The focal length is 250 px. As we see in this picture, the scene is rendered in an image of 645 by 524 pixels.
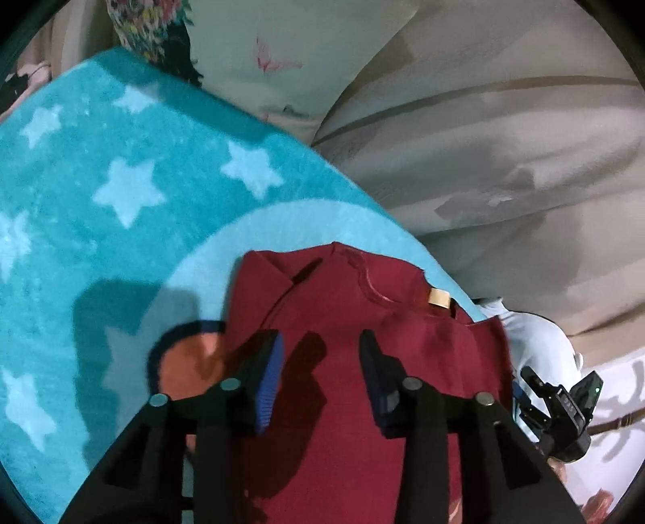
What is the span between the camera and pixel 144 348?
0.112 meters

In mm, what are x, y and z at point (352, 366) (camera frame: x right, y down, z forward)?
(21, 65, 160)

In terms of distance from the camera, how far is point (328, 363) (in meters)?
0.158

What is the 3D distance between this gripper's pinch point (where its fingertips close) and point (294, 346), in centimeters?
3.6

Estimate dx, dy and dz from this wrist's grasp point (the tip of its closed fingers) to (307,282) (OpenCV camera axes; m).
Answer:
(-0.009, -0.027, 0.042)

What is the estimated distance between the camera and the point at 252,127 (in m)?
0.205

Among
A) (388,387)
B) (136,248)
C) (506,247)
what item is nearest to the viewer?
(388,387)

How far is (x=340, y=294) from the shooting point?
0.187 meters

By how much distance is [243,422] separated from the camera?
0.211 ft

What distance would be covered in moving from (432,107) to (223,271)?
249mm

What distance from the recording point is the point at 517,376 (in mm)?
363

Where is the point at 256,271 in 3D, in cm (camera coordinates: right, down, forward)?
(-4.2, 0.0, 15.9)

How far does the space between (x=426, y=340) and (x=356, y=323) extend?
77mm

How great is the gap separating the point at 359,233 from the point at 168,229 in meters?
0.170

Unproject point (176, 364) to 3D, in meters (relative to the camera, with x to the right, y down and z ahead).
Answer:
(-0.086, 0.055, 0.121)

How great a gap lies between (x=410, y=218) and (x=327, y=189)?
0.161m

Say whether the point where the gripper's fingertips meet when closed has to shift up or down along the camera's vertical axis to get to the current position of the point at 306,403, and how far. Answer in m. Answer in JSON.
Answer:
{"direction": "down", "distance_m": 0.049}

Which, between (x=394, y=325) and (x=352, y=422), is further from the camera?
(x=394, y=325)

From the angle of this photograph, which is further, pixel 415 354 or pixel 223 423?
pixel 415 354

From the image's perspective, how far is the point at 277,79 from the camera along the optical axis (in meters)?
0.157

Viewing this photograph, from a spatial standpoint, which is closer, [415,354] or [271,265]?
[271,265]

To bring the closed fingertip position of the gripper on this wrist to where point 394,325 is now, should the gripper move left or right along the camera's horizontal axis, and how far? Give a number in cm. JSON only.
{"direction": "right", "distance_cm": 6.0}

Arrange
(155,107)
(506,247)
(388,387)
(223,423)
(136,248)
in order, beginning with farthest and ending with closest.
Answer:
(506,247), (155,107), (136,248), (388,387), (223,423)

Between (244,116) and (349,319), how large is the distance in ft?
0.704

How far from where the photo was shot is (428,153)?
9.44 inches

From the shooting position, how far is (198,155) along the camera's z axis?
0.166 meters

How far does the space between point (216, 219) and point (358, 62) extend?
162 mm
